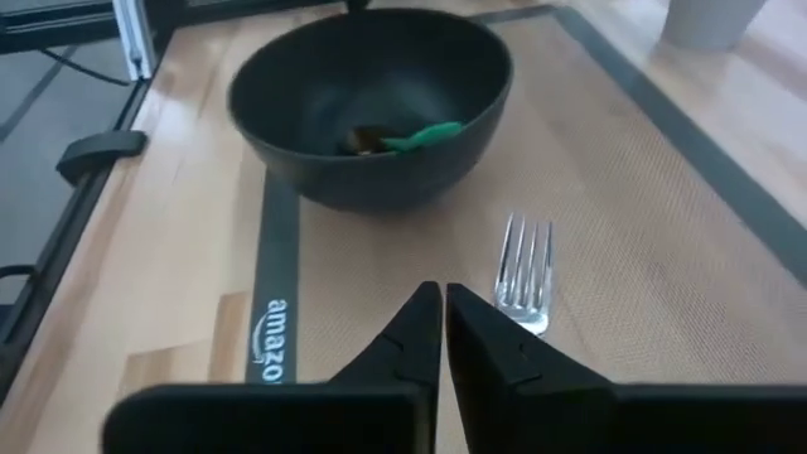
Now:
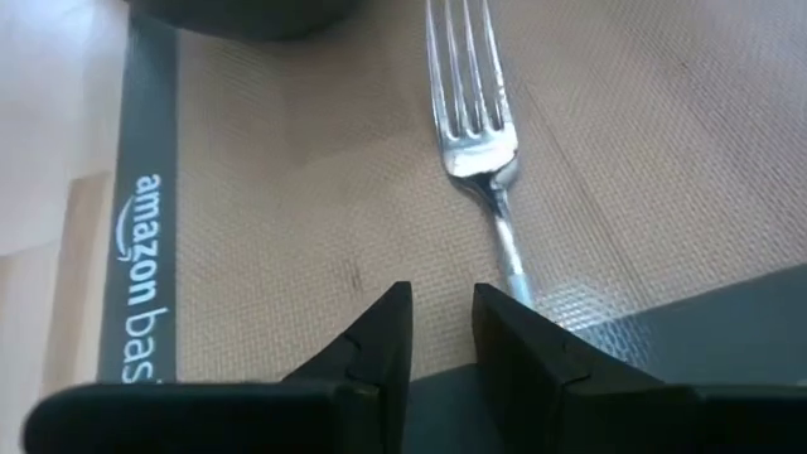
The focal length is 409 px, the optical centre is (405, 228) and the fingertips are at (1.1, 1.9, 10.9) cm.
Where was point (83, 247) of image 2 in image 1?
[228, 349]
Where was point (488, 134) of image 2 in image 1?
[529, 309]
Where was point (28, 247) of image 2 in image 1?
[186, 343]
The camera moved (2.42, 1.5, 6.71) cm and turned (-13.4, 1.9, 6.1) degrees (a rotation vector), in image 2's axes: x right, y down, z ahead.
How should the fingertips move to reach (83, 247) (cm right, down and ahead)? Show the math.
Same point in image 1: (228, 349)
Lens distortion: small
Without the rotation = (228, 349) rotated by (13.4, -1.9, -6.1) degrees = (229, 269)
Disparity in x = 229 - 83 = 146 px
Pixels from centre = 229 - 405 = -176 px
Depth = (focal length * move right - pixels from centre * move ahead) / disparity = (409 * 2.42 - (-176) * 6.71) / 146 = (989.78 - (-1180.96)) / 146 = 2170.74 / 146 = 14.9 cm
Right of the camera ~ -11.9 cm
Down from the camera ~ 0.7 cm
Offset = (right, down, depth) - fingertips = (-11.9, 0.7, 14.9) - (1.1, 1.9, 10.9) = (-13.0, -1.2, 4.0) cm
Between the fingers? no
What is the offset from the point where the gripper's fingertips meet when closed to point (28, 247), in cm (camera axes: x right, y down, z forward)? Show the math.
Same point in image 1: (186, 343)
Lens distortion: small
Without the rotation = (186, 343) rotated by (13.4, -1.9, -6.1) degrees = (186, 268)
Disparity in x = 186 - 28 = 158 px
Pixels from centre = 186 - 405 = -219 px
Depth = (focal length * move right - pixels from centre * move ahead) / disparity = (409 * 2.42 - (-219) * 6.71) / 158 = (989.78 - (-1469.49)) / 158 = 2459.27 / 158 = 15.6 cm
Right of the camera ~ -14.6 cm
Down from the camera ~ 0.7 cm
Offset = (right, down, depth) - fingertips = (-14.6, 0.7, 15.6) - (1.1, 1.9, 10.9) = (-15.7, -1.2, 4.7) cm
Between the fingers? no
